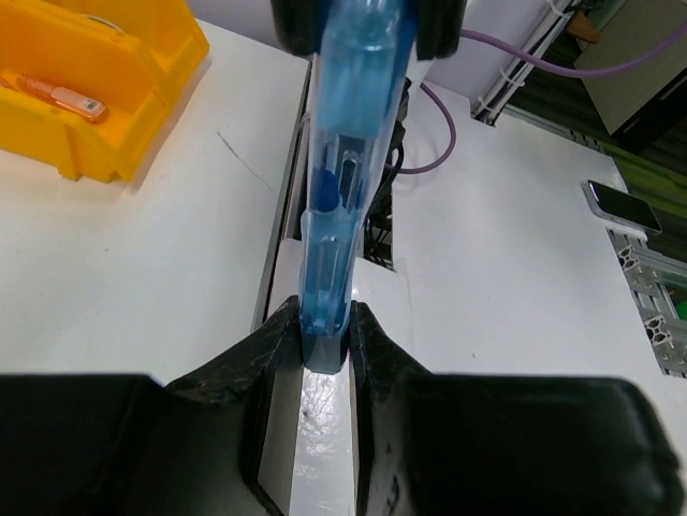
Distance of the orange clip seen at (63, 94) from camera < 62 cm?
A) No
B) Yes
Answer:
B) Yes
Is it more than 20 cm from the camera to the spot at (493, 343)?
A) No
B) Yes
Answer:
B) Yes
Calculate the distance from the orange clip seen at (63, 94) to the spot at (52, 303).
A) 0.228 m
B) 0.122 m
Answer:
A) 0.228 m
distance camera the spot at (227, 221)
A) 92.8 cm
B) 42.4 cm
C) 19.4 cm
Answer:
B) 42.4 cm
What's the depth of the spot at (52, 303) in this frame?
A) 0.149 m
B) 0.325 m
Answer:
B) 0.325 m
